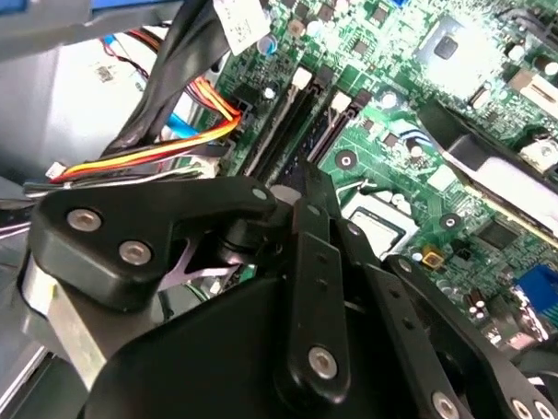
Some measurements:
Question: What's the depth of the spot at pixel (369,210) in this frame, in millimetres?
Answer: around 212 mm

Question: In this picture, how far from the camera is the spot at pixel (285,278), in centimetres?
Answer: around 8.8 cm

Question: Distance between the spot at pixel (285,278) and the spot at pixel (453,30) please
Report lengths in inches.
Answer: around 5.7 in

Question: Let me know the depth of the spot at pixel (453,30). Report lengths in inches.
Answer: around 6.4 in

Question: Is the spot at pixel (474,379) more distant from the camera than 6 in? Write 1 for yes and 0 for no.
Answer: 0

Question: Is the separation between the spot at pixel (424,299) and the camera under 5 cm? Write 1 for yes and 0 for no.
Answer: 0

